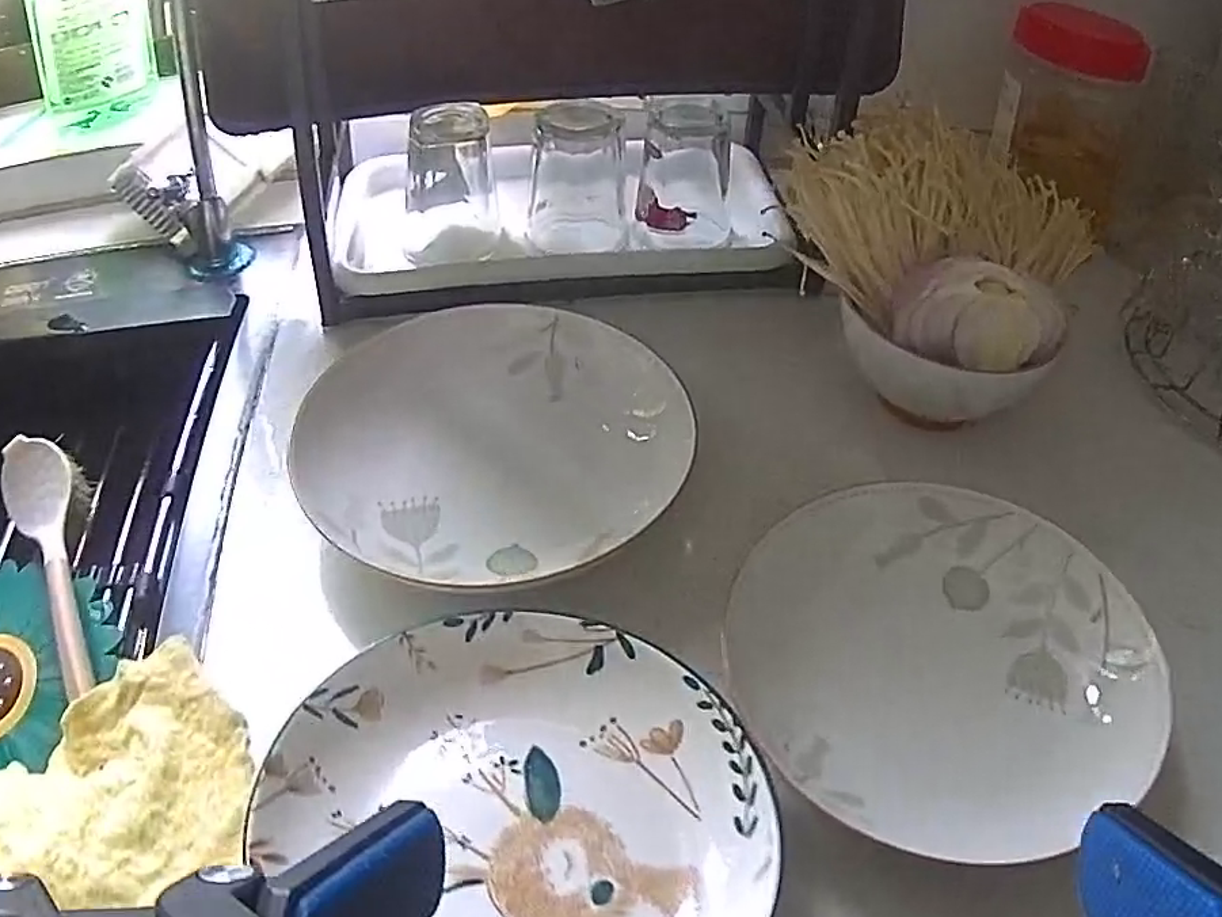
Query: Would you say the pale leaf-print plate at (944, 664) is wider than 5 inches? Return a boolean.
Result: True
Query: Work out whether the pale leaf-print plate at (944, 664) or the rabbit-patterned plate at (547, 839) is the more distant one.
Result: Of the pale leaf-print plate at (944, 664) and the rabbit-patterned plate at (547, 839), the more distant from the viewpoint is the pale leaf-print plate.
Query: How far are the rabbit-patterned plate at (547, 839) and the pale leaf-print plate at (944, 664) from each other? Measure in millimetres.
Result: From the rabbit-patterned plate at (547, 839) to the pale leaf-print plate at (944, 664) it is 180 millimetres.
